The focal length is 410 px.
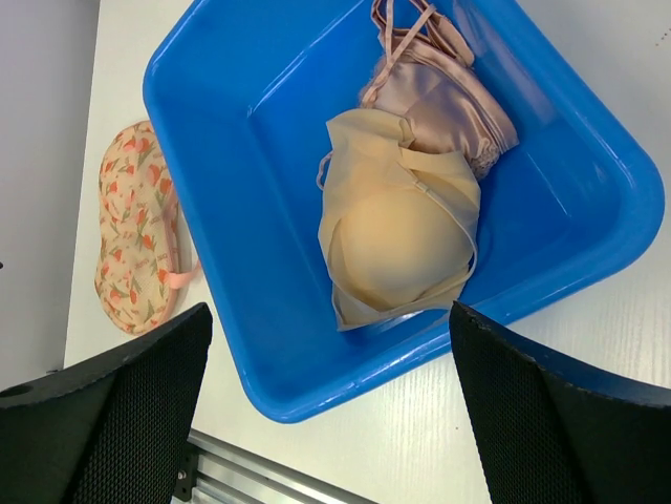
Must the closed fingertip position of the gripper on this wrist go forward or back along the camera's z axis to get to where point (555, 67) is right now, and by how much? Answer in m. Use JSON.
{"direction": "forward", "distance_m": 0.078}

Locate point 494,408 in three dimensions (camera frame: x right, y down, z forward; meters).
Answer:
(0.042, 0.041, 0.107)

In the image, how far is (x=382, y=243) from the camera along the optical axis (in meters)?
0.356

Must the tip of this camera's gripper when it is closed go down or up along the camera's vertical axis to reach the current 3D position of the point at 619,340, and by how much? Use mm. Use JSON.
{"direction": "down", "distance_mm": 46}

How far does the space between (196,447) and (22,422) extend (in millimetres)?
542

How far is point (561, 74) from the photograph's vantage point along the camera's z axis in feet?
0.739

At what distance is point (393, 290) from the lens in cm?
37.5

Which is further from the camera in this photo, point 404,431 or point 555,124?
point 404,431

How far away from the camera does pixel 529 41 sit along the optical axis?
0.774 feet

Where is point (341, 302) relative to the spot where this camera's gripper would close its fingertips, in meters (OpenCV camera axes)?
(0.010, 0.030, 0.270)

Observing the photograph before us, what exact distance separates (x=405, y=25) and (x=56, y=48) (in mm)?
664

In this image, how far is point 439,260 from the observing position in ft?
1.140

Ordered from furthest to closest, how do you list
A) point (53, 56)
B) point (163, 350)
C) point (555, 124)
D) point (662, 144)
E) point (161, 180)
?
point (53, 56)
point (161, 180)
point (662, 144)
point (555, 124)
point (163, 350)

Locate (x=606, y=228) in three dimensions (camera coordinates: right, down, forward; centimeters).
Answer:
(14.8, -1.3, 22.0)

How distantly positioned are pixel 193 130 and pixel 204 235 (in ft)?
0.434

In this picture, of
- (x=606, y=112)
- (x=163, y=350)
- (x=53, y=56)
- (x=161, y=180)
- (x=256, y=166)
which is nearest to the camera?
(x=163, y=350)

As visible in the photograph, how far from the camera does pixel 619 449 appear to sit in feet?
0.199

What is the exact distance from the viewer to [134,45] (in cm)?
66.6

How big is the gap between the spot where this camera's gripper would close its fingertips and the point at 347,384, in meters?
0.150

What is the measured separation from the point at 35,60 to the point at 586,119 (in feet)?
2.752

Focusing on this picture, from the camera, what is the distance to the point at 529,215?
1.120ft

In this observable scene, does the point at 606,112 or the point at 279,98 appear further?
the point at 279,98

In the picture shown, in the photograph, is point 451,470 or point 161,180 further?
point 161,180

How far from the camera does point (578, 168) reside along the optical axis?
0.264 metres

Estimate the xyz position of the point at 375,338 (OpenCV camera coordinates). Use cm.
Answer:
(4.3, 8.6, 41.2)

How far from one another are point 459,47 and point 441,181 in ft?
0.410

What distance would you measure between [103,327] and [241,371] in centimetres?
44.6
